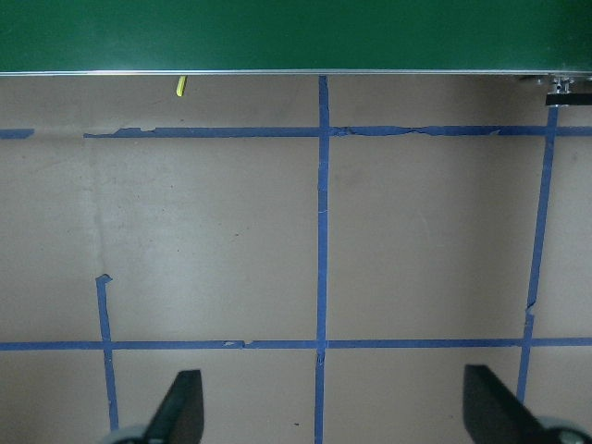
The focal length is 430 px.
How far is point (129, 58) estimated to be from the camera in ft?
1.196

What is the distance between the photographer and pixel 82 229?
0.463 m

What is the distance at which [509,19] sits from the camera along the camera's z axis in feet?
1.200

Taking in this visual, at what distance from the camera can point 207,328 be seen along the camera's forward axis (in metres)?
0.487

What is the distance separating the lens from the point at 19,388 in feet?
1.640

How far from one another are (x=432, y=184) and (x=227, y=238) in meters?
0.229

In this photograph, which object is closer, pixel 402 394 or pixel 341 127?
pixel 341 127

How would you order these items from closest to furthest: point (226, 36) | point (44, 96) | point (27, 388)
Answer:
point (226, 36) → point (44, 96) → point (27, 388)

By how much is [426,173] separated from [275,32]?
0.211 metres

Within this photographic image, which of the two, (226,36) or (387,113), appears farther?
(387,113)

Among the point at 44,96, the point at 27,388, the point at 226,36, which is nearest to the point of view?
the point at 226,36

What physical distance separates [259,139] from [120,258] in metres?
0.201

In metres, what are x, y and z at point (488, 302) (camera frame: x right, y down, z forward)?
(0.214, 0.091, 0.484)

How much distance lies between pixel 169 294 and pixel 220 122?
0.198 meters

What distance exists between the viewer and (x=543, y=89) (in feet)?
1.440

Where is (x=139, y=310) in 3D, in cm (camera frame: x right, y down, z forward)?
(-18.1, 10.0, 48.2)

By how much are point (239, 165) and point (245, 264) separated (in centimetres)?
10.9

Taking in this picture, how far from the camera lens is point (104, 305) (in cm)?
48.1

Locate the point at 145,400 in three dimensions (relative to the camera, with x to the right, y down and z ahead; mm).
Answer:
(-182, 211, 504)

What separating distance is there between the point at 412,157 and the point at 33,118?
0.395 metres

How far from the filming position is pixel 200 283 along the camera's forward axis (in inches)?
18.76

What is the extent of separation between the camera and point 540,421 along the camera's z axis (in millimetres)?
514

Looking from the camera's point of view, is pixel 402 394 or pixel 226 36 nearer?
pixel 226 36
